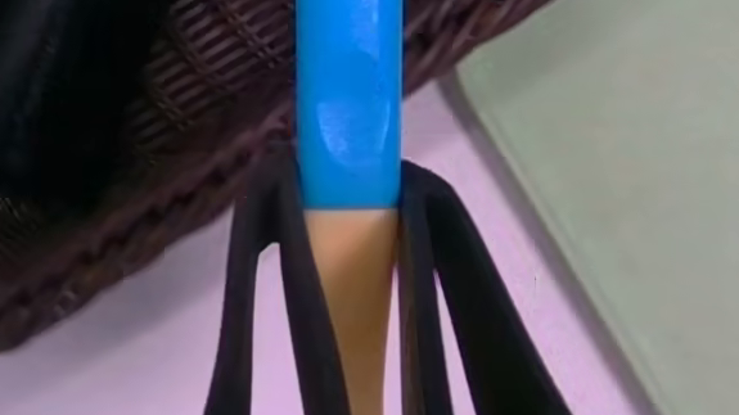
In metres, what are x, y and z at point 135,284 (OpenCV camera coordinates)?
(-0.098, 0.032, 0.337)

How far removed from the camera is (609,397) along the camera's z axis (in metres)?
0.31

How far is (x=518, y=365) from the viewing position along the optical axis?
3.56 inches

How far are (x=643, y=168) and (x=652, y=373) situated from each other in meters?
0.07

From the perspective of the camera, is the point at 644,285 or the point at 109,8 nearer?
the point at 109,8

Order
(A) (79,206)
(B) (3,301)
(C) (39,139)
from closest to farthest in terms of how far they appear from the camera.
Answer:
(B) (3,301) → (C) (39,139) → (A) (79,206)

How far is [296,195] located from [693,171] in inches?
8.98

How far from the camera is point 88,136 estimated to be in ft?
0.94

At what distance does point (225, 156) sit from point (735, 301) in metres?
0.19

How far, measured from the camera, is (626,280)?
30.7 cm

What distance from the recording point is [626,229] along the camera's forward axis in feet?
1.01

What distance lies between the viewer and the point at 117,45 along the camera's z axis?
281 millimetres

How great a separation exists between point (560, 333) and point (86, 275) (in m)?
0.17

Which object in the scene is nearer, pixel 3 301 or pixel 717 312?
pixel 3 301

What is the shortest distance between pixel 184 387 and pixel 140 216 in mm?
127

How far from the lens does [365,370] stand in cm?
12.1

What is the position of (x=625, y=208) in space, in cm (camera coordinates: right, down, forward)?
(9.0, 0.1, 30.7)

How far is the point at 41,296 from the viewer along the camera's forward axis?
236mm

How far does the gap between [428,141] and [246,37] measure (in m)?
0.08

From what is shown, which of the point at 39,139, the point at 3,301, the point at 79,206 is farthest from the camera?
the point at 79,206

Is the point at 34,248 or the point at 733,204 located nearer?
the point at 34,248

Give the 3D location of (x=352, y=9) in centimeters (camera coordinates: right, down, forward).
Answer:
(-0.2, -2.6, 10.8)

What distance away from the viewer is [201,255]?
0.33 metres
